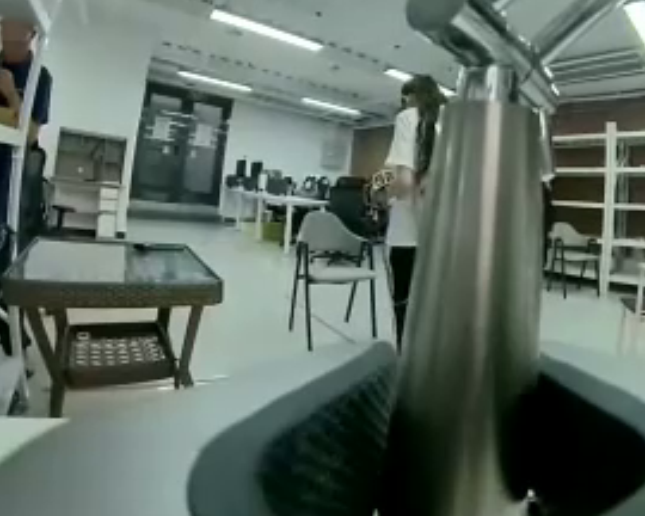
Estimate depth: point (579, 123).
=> The depth is 363.9 centimetres.
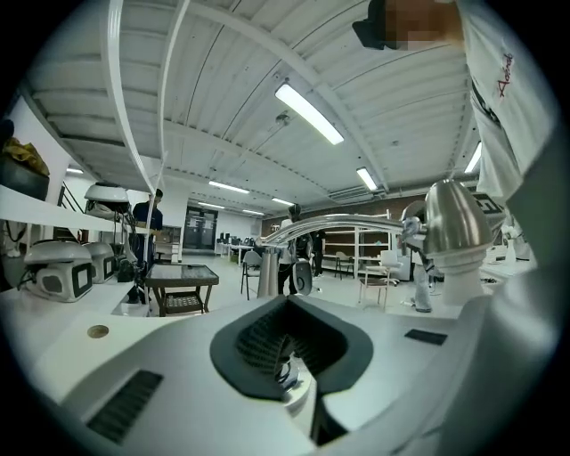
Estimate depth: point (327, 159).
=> The depth is 278.9 centimetres.
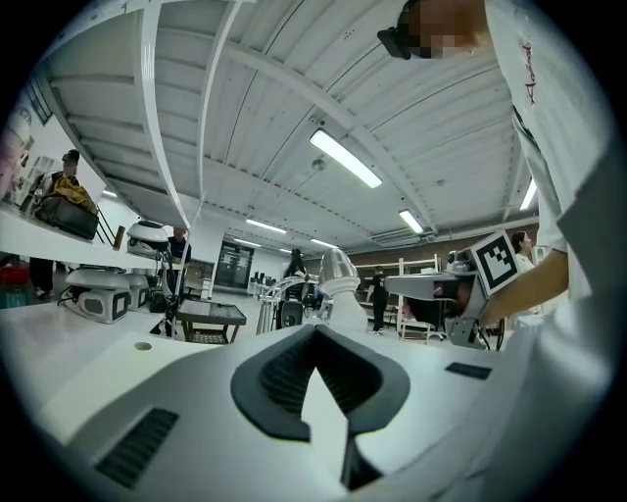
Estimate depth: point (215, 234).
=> The depth is 449.3 centimetres.
